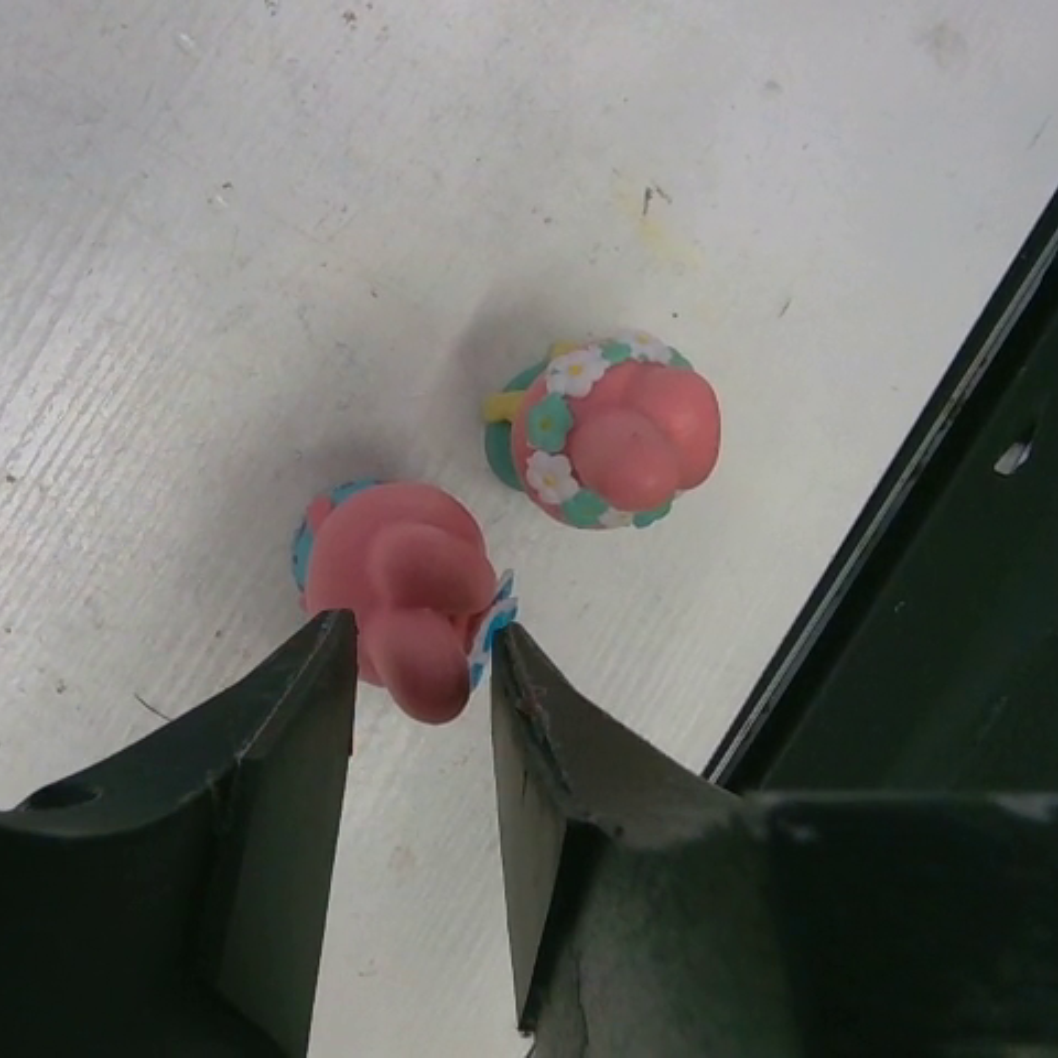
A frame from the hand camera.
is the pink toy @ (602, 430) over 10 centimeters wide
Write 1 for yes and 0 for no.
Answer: 0
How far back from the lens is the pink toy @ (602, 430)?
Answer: Somewhere near 16.8 centimeters.
